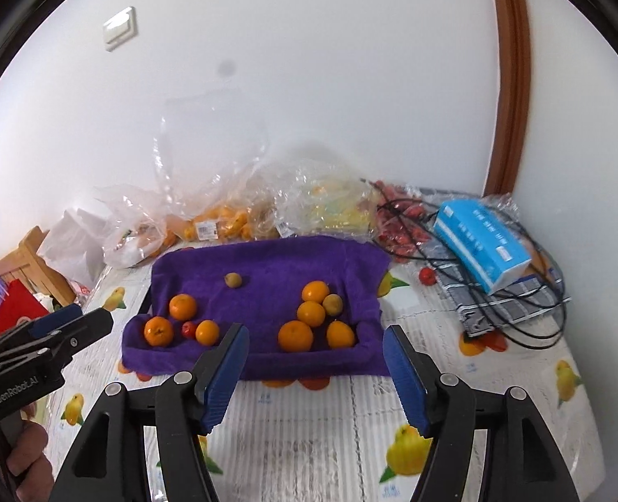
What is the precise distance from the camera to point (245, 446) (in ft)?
0.667

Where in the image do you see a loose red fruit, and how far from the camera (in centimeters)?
(427, 275), 33.3 centimeters

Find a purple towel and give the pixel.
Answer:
(269, 267)

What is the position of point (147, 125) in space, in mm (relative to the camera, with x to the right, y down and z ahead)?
(-351, -277, 422)

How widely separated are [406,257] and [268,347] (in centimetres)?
23.4

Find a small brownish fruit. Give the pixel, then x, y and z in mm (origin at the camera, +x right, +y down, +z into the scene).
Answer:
(233, 280), at (-114, 44, 371)

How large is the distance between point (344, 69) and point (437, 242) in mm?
351

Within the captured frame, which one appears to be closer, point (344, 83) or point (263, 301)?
point (263, 301)

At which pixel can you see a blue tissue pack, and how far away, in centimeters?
[481,239], 29.7 centimeters

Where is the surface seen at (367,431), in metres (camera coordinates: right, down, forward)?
(0.059, 0.183, 0.207)

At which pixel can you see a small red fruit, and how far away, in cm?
(188, 329), 30.2 cm

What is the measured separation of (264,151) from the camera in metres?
0.333

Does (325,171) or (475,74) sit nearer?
(325,171)

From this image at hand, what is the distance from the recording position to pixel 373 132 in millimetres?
457

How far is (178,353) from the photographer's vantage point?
0.257 m

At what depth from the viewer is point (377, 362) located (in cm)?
24.8

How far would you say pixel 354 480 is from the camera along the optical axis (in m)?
0.164

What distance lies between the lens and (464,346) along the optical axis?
0.834 feet

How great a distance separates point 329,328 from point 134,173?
568 millimetres

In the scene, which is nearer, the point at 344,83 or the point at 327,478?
the point at 327,478

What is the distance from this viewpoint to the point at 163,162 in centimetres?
26.8

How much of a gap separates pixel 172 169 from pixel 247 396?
0.293 m
